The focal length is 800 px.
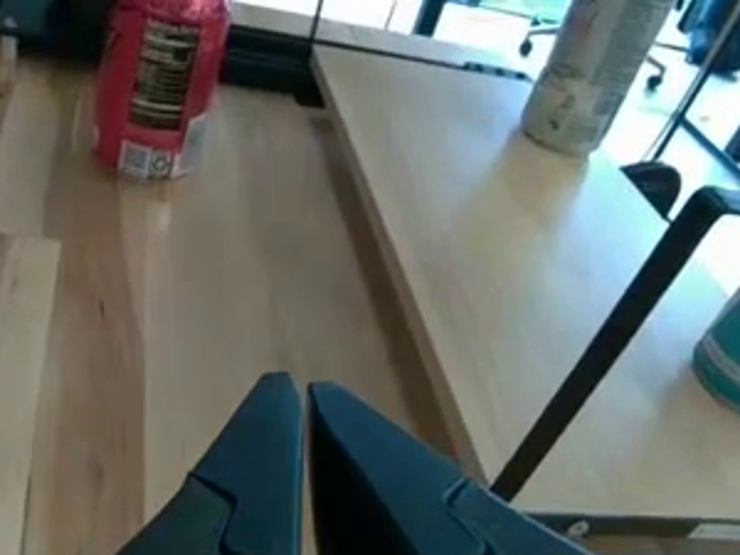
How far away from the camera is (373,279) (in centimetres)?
45.5

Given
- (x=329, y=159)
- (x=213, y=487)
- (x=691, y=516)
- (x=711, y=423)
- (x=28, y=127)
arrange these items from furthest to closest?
(x=329, y=159), (x=28, y=127), (x=711, y=423), (x=691, y=516), (x=213, y=487)

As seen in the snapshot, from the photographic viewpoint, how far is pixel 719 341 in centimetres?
38.9

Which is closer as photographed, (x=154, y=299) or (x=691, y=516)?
(x=691, y=516)

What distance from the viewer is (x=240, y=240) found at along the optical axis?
0.445 metres

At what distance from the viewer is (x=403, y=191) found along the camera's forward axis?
17.86 inches

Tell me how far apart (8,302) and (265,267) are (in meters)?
0.139

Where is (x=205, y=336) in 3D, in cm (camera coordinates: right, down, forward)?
(-7.8, 2.8, 37.4)

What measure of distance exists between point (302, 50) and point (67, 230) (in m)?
0.305

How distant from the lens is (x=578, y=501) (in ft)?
1.008

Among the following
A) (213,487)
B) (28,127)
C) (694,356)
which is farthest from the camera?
(28,127)

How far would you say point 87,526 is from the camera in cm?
27.7

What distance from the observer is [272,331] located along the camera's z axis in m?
0.393

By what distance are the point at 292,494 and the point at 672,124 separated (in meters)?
3.177

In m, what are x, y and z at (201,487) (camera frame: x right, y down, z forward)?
(-0.015, 0.019, 0.070)

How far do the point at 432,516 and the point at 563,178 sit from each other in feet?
1.587

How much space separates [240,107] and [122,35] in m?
0.179

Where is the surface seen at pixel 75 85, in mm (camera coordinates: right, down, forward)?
(-204, -134, 529)

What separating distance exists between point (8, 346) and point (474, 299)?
215 millimetres

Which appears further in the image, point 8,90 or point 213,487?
point 8,90

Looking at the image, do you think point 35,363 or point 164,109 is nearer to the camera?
point 35,363

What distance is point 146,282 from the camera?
391 millimetres

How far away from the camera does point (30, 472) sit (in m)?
0.286
